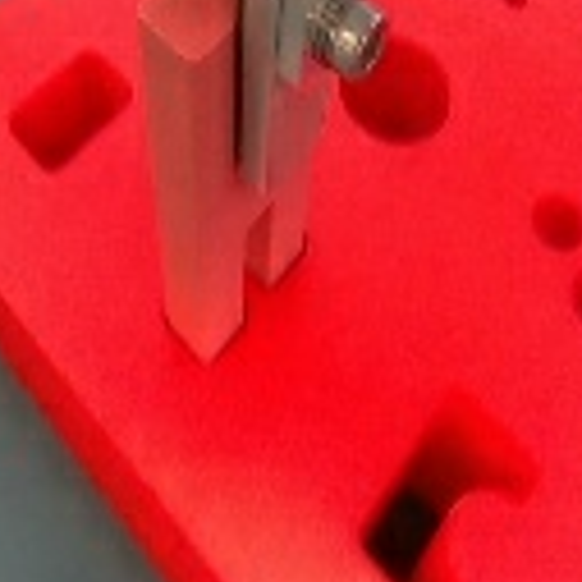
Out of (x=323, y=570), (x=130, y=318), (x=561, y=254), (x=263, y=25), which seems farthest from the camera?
(x=561, y=254)

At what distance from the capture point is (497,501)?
0.174m

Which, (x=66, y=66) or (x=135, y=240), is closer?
(x=135, y=240)

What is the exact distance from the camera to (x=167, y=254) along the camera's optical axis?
164 mm

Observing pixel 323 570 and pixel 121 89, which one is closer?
pixel 323 570

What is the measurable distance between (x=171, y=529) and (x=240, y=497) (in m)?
0.018

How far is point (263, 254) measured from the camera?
184 mm

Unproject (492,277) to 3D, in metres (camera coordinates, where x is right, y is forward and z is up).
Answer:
(0.054, 0.202, 0.003)

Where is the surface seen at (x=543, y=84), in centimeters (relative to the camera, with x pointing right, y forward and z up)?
(7.9, 23.6, 4.9)

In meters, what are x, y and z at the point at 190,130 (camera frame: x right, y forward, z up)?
(-0.019, 0.130, 0.022)

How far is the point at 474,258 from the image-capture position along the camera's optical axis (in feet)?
0.669

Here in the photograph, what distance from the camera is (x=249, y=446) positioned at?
0.173m

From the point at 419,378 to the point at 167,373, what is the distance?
0.208 feet

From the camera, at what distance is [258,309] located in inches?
7.46

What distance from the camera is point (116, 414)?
6.79 inches

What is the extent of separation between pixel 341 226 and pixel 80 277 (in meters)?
0.073

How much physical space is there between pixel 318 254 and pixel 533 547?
2.95 inches

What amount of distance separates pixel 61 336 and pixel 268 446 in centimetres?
5.7

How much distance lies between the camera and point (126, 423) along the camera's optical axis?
172 millimetres

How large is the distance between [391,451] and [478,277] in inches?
1.89

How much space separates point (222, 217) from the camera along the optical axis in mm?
153

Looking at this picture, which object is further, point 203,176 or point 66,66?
point 66,66

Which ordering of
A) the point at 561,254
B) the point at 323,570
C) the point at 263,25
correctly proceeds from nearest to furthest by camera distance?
the point at 263,25 < the point at 323,570 < the point at 561,254
